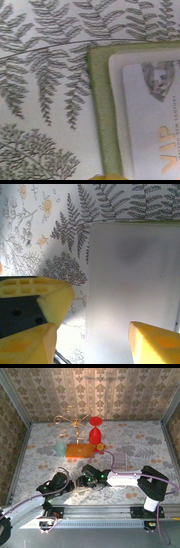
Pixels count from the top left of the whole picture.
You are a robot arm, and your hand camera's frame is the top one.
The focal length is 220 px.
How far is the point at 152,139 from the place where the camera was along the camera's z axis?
0.127 meters

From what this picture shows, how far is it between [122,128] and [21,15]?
75mm

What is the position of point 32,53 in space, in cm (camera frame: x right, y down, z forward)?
(-2.5, -1.6, 10.3)

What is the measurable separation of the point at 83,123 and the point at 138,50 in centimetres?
5.2

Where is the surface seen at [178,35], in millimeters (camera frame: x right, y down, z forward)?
(58, -36, 146)

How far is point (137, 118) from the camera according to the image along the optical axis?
0.124 metres

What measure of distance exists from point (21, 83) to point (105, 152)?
0.056m

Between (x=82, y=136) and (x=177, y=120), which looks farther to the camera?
(x=177, y=120)

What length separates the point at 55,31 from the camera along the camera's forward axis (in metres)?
0.108

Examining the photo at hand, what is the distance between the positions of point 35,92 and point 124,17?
0.214 feet

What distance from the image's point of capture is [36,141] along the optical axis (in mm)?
102

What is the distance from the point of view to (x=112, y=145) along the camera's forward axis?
0.120 metres

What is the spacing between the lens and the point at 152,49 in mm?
133

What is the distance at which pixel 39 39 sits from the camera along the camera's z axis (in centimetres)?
10.4

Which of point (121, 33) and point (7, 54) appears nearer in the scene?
point (7, 54)

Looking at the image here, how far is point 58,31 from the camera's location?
109 millimetres
